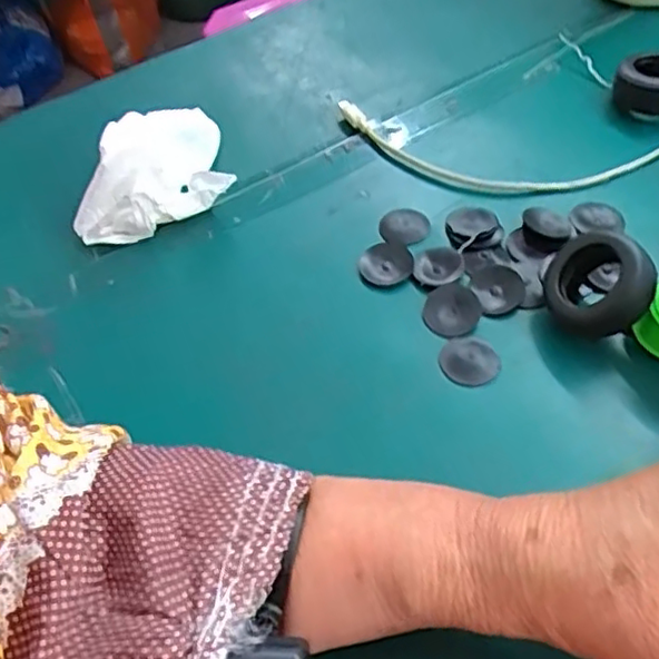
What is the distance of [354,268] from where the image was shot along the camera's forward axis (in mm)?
375

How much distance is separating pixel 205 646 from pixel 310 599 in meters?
0.038

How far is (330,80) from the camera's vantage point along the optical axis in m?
0.474

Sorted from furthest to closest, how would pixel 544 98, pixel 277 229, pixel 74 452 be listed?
pixel 544 98, pixel 277 229, pixel 74 452

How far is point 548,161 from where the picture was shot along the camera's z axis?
1.416ft

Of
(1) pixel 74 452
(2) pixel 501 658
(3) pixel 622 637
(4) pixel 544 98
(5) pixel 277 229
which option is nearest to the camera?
(3) pixel 622 637

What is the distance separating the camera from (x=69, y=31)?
120.0 cm

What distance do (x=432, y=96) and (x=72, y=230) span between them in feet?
0.798

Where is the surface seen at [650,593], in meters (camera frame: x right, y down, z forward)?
(0.086, 0.071, 0.189)

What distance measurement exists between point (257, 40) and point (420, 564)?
0.390 metres

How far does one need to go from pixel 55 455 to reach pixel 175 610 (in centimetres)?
6.7

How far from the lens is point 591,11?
1.737 feet

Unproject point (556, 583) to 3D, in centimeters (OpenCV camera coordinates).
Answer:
(6.4, 7.2, 19.9)

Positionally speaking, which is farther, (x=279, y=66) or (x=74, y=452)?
(x=279, y=66)

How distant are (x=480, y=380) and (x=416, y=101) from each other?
0.215 m

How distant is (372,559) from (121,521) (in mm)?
80

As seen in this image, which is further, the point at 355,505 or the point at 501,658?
the point at 501,658

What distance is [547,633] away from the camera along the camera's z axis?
202mm

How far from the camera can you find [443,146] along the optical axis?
0.438 metres

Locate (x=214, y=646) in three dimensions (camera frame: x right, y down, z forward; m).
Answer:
(-0.033, 0.091, 0.201)

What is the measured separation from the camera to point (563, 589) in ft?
0.648

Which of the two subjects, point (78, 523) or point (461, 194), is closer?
point (78, 523)

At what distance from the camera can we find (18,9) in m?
1.256
